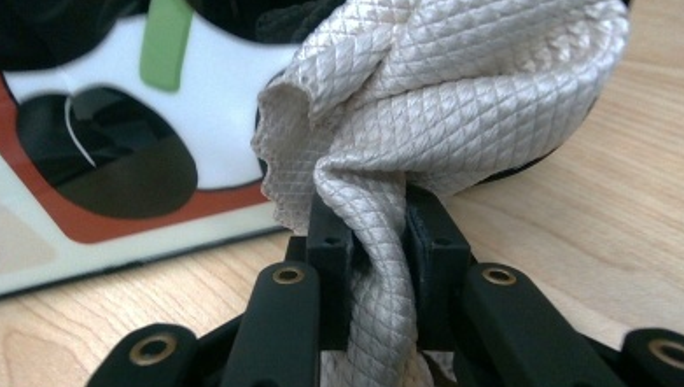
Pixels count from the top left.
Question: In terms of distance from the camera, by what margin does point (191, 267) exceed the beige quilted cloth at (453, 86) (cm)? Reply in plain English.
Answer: Point (191, 267) is more remote from the camera than the beige quilted cloth at (453, 86) by 4.6cm.

